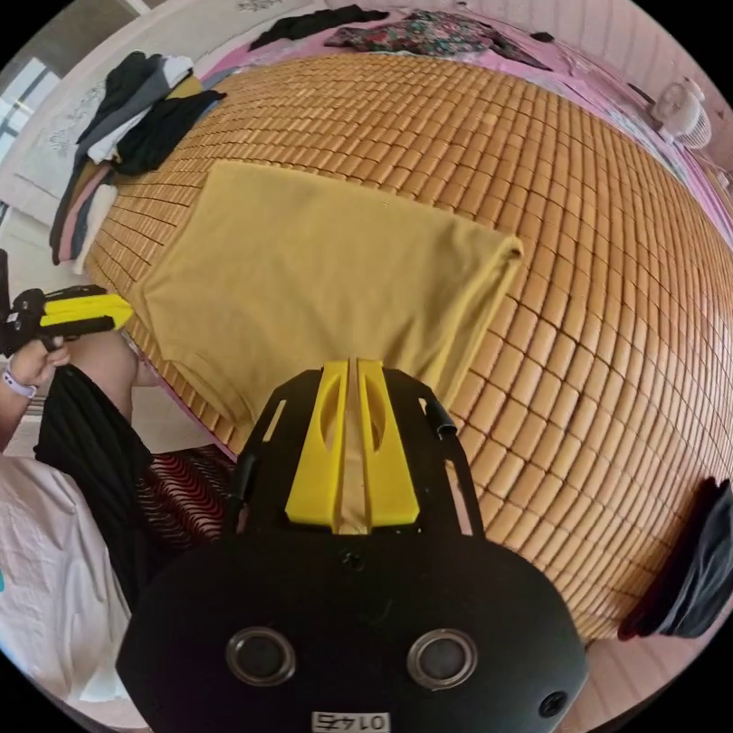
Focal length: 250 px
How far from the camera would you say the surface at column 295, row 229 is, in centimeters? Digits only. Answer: 24.3
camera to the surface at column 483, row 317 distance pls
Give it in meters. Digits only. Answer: 0.198
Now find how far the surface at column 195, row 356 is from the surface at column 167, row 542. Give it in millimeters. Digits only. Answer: 294
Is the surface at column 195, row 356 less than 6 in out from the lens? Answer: no
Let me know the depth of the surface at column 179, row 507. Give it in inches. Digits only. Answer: 12.3
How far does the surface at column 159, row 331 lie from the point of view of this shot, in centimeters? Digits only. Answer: 26.2
